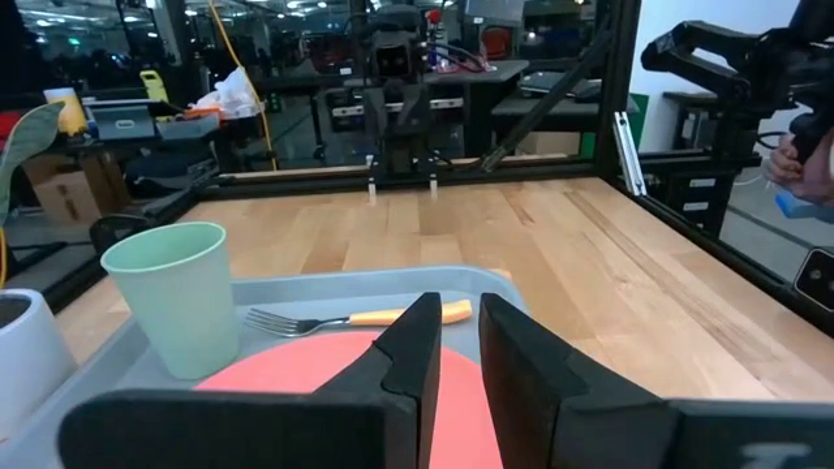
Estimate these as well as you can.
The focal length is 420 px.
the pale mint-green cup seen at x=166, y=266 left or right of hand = left
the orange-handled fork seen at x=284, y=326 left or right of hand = left
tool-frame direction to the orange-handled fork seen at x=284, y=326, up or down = down
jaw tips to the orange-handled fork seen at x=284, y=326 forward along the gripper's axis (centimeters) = 24
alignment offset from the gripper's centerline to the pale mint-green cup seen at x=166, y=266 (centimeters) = 18 left / 6 down
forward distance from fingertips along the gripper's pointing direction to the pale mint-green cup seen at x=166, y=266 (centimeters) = 16
